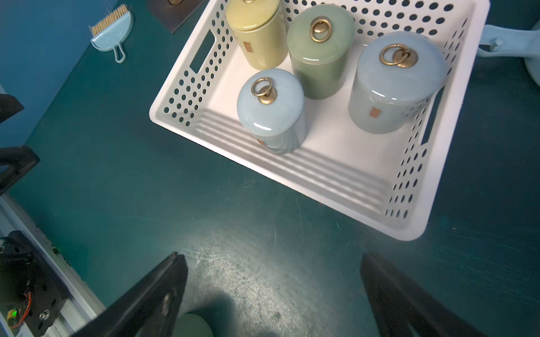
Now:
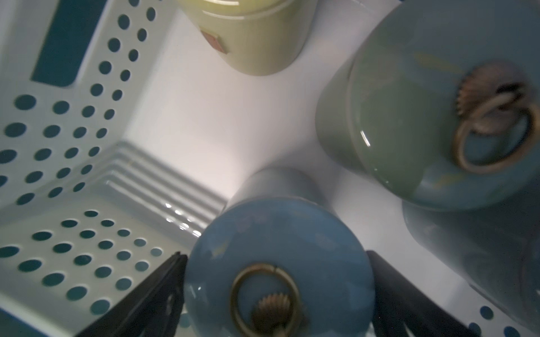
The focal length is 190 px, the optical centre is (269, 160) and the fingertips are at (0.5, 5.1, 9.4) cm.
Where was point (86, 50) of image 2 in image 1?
[203, 62]
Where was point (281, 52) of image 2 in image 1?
[270, 51]
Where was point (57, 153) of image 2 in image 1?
[186, 99]
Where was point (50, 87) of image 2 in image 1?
[192, 71]
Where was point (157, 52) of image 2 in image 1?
[224, 70]
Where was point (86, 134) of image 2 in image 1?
[196, 96]
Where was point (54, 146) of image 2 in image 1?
[187, 95]
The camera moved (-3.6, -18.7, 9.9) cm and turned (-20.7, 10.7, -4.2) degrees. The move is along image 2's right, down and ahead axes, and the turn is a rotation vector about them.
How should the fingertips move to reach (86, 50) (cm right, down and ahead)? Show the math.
In image 1: (203, 62)
Lens distortion: small, but non-square pixels can throw off triangulation
Estimated depth ≈ 10.3 cm
Right of the camera ≈ -10.0 cm
Down from the camera ≈ -5.6 cm
Offset = (right, down, depth) - fingertips = (-10.0, -5.6, 10.3) - (0.5, 5.1, 9.4) = (-10.5, -10.7, 0.9) cm
Between the fingers? no
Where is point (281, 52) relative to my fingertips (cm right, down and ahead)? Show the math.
In image 1: (270, 51)
Lens distortion: small, but non-square pixels can throw off triangulation
Estimated depth ≈ 11.5 cm
Right of the camera ≈ 0.7 cm
Down from the camera ≈ -6.2 cm
Offset = (right, down, depth) - fingertips = (0.7, -6.2, 11.5) - (0.5, 5.1, 9.4) = (0.2, -11.3, 2.1) cm
Between the fingers? no
